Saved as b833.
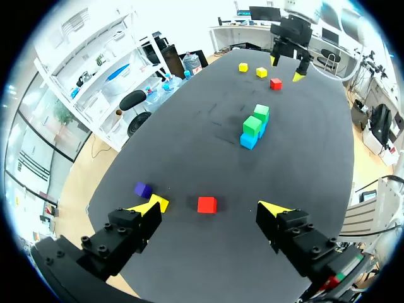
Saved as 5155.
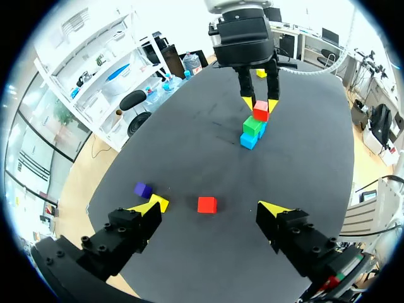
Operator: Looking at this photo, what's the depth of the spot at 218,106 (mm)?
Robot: Approximately 389 mm
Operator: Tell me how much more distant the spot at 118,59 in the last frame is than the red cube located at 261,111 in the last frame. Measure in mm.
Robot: Approximately 661 mm
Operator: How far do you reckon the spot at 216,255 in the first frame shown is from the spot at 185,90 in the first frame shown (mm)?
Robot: Approximately 540 mm
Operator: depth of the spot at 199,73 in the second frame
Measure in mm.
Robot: Approximately 534 mm
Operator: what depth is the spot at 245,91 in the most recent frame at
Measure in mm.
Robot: Approximately 221 mm
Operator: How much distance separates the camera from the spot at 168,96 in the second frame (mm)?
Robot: Approximately 1184 mm
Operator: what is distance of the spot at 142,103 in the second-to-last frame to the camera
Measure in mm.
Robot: Approximately 1205 mm
